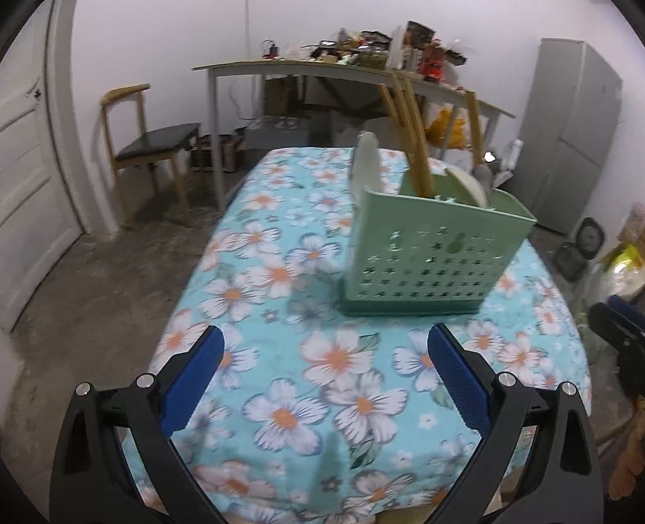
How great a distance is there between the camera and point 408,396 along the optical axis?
0.20m

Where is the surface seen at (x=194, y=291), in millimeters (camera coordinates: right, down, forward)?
(-146, 34, 265)

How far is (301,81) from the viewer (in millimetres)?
1618

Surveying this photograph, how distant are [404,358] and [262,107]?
62.39 inches

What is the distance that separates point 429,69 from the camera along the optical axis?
0.91 metres

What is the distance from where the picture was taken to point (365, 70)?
652 millimetres

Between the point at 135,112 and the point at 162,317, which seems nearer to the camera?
the point at 162,317

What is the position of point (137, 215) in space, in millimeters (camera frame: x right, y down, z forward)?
(-1038, -256, 1137)

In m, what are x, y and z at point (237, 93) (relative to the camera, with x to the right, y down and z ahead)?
(-0.692, -1.355, 1.657)

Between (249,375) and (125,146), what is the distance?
4.454ft

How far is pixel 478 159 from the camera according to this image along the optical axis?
0.21 metres

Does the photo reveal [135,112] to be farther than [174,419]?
Yes

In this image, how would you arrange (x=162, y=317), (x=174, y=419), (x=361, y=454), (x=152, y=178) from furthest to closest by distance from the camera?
(x=152, y=178) → (x=162, y=317) → (x=361, y=454) → (x=174, y=419)

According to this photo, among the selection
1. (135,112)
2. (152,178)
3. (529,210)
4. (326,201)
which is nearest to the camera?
(326,201)

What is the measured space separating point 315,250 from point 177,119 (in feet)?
5.10

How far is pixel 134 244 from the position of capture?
0.98 meters

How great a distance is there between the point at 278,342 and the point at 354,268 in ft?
0.33

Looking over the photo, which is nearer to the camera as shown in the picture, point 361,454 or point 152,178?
point 361,454

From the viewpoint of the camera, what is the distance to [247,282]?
0.27m

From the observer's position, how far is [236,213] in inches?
14.39

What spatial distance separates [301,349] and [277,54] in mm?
1556

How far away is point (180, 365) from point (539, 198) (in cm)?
218.7

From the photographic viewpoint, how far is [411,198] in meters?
0.17
